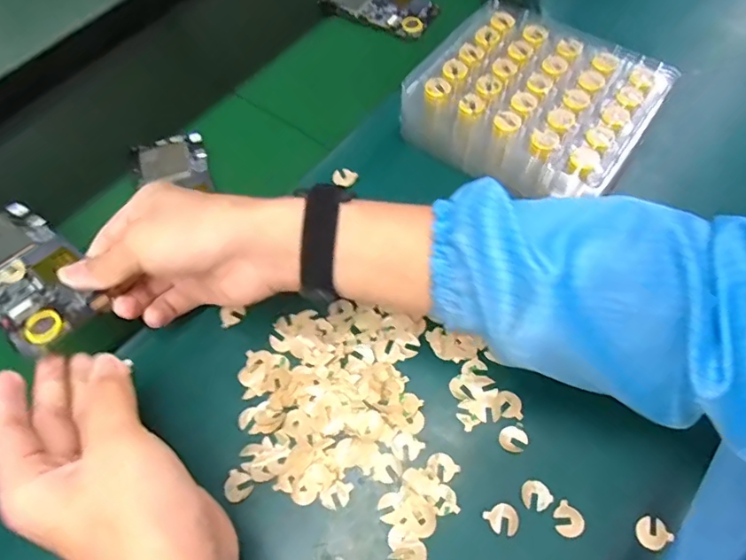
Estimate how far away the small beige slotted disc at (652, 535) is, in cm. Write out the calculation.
Opposite edges: (639, 518), (663, 548)
True size ≈ 2.3 cm
Apparent size = √((663 - 639)² + (548 - 518)²) = 38 px
Focal length ≈ 530 px
Depth = focal length · true size / apparent size = 530 · 2.3 / 38 = 32.1 cm
